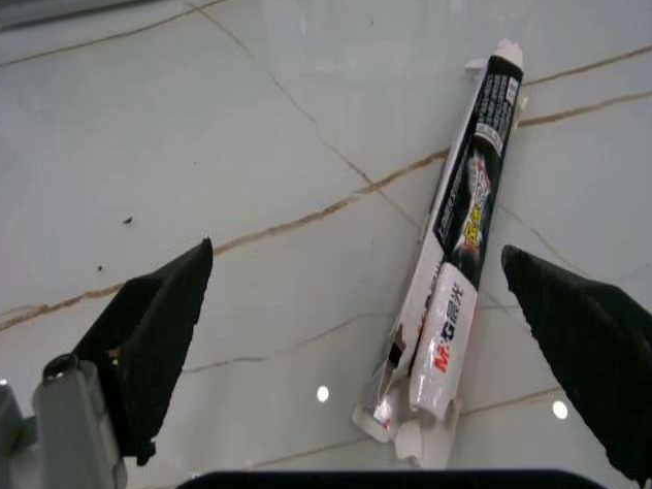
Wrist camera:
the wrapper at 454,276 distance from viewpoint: 14.9 cm
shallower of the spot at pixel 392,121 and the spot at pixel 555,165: The spot at pixel 555,165
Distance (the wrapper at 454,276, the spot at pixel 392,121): 11.8 cm
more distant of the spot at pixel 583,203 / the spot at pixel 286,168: The spot at pixel 286,168
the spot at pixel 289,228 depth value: 20.9 cm
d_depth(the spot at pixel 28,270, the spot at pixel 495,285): 6.3 cm
